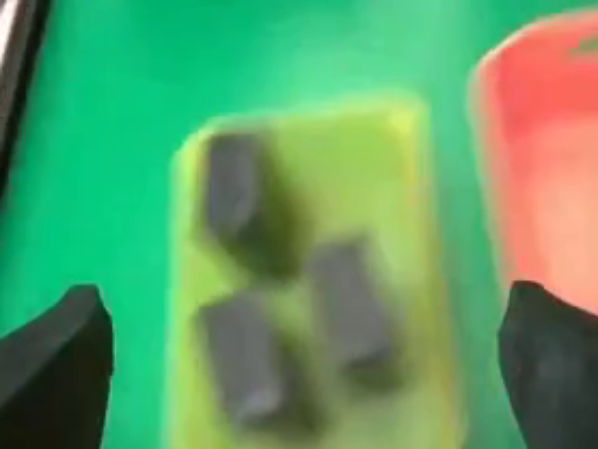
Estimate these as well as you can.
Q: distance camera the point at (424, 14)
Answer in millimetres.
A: about 463 millimetres
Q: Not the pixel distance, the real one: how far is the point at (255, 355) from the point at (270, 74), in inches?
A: about 9.0 inches
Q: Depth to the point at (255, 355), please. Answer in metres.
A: about 0.305 metres
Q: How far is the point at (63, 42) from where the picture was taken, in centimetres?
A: about 52.7 centimetres
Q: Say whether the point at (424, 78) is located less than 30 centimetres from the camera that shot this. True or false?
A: false
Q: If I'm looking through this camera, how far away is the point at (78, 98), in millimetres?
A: about 500 millimetres
